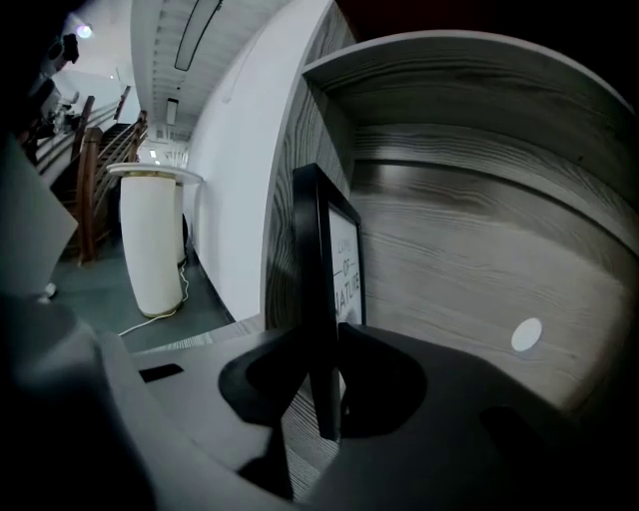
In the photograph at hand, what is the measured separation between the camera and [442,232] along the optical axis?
0.154 m

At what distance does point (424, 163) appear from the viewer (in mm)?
151

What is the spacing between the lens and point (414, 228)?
0.175 meters

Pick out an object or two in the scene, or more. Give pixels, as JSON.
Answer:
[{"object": "grey wooden shelf", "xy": [469, 268]}]

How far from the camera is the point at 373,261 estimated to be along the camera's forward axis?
0.216 metres

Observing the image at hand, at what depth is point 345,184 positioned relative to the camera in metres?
0.209

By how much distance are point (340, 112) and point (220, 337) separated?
345 mm

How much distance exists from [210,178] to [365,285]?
1.109 m

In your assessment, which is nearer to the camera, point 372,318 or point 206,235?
point 372,318

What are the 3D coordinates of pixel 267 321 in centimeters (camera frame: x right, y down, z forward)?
(-6.5, 8.3, 16.5)

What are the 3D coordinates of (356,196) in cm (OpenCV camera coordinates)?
(5.4, -8.6, 22.0)

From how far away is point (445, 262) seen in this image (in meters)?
0.155

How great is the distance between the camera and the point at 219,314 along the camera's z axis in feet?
2.484

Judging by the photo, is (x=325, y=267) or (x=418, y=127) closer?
(x=325, y=267)

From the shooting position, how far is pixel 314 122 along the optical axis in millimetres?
131

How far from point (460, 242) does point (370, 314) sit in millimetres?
164
